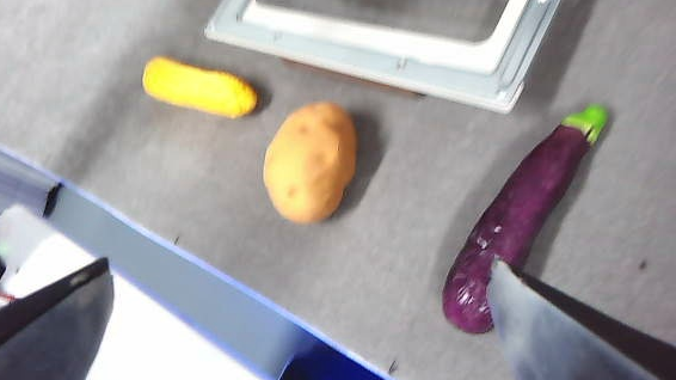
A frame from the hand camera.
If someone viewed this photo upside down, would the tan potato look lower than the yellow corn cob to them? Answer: no
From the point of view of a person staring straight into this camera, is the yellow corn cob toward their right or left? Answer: right
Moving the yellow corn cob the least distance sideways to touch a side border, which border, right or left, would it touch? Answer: left
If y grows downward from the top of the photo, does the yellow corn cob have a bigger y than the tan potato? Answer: no
